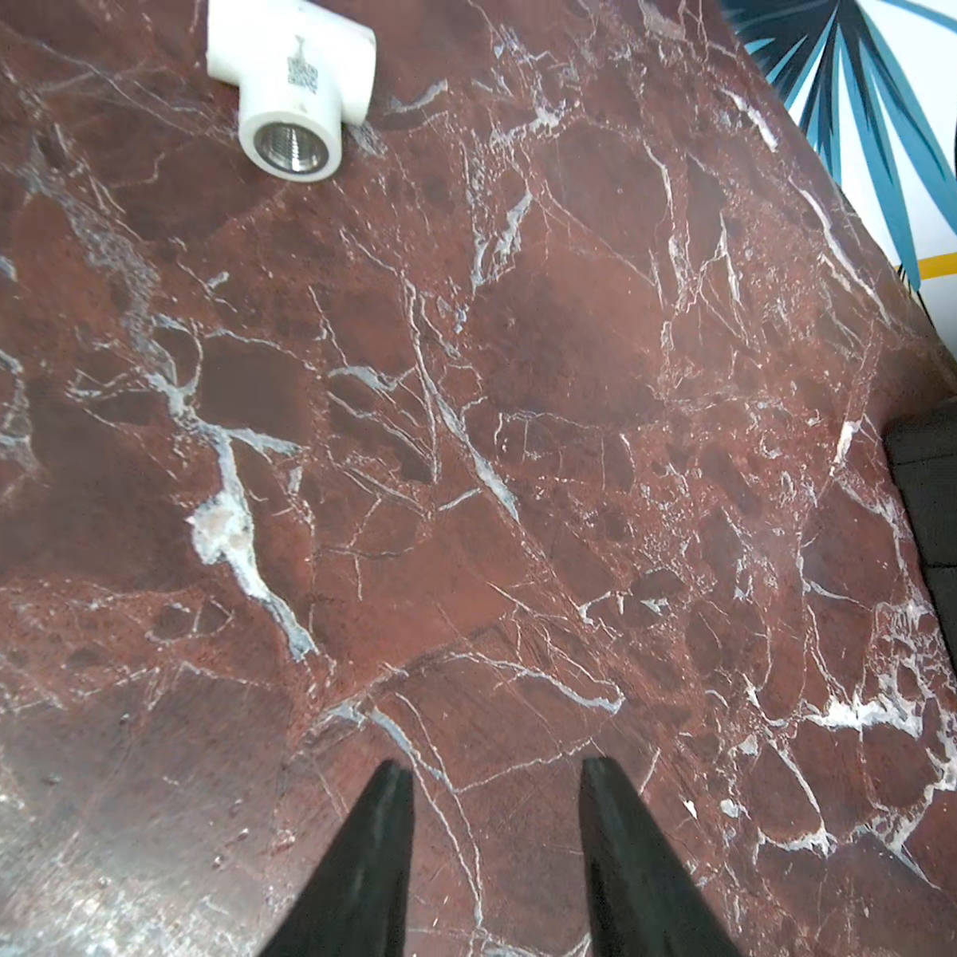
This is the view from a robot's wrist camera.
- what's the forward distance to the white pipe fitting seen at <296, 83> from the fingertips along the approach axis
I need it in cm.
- about 17.7cm
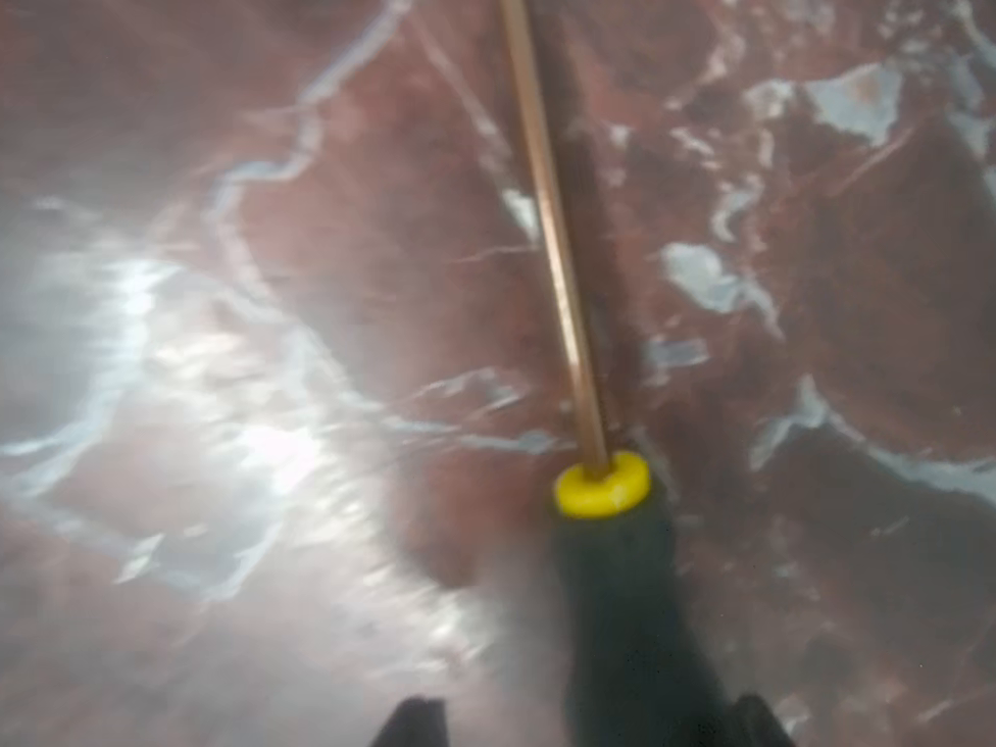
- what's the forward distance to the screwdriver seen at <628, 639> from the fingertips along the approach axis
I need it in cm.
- about 2.1cm
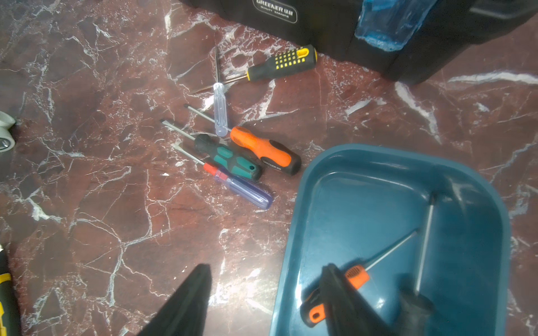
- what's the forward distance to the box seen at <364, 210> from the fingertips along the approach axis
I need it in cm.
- about 11.7cm
